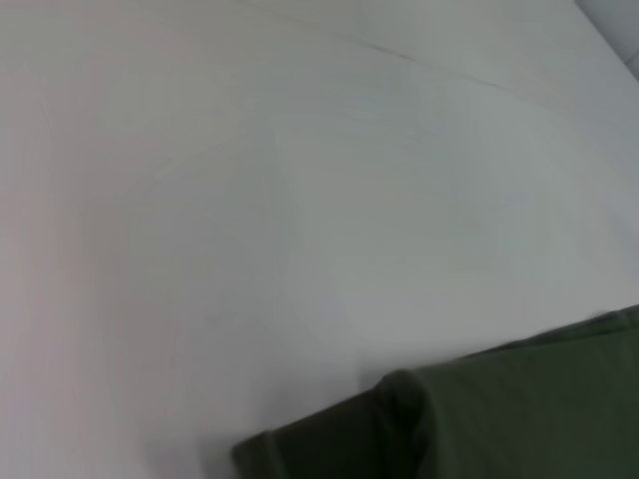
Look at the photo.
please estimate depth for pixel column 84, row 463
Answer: Approximately 18.3 cm
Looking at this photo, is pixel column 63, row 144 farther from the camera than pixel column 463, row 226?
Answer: No
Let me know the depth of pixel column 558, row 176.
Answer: Approximately 51.9 cm
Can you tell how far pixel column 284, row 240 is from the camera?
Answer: Approximately 28.6 cm
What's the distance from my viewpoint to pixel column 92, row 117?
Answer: Approximately 26.6 cm
